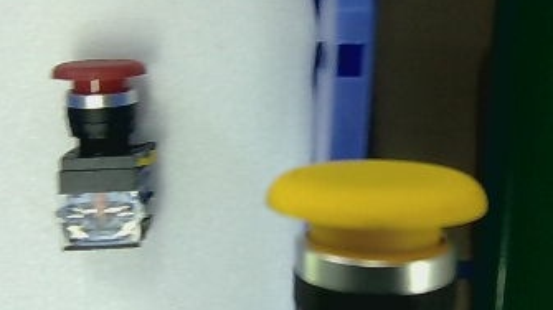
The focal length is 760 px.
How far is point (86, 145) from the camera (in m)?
0.314
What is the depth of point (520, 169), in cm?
32.2
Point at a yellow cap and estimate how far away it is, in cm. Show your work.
Location: (365, 208)
Opposite edges: (273, 209), (486, 209)
Span in the image = 486 − 273 = 213 px
True span ≈ 4.3 cm
Depth = focal length × true span ÷ span in the image = 760 × 4.3 ÷ 213 = 15.3 cm
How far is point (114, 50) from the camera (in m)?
0.330
